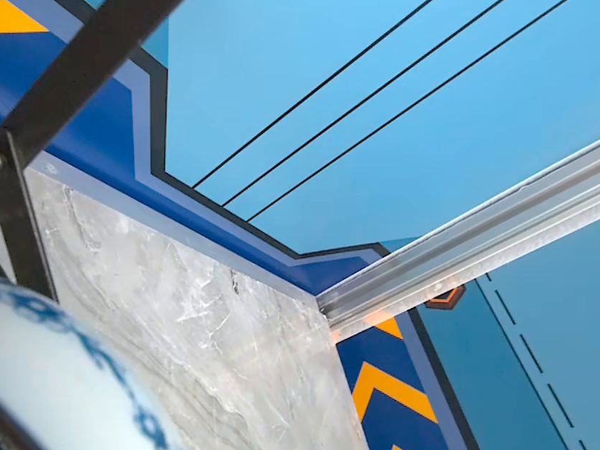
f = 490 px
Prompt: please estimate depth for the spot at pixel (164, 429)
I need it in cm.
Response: 7.4 cm.

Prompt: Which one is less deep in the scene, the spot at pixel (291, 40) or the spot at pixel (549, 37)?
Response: The spot at pixel (291, 40).

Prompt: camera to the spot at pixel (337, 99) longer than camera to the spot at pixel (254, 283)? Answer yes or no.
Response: No.

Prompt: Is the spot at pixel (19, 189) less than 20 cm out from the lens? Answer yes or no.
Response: Yes.

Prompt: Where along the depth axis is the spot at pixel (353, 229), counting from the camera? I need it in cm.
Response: 49.8 cm.

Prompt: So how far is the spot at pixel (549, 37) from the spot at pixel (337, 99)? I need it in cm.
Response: 14.8 cm.

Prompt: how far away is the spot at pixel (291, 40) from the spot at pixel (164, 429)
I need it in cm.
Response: 26.7 cm.

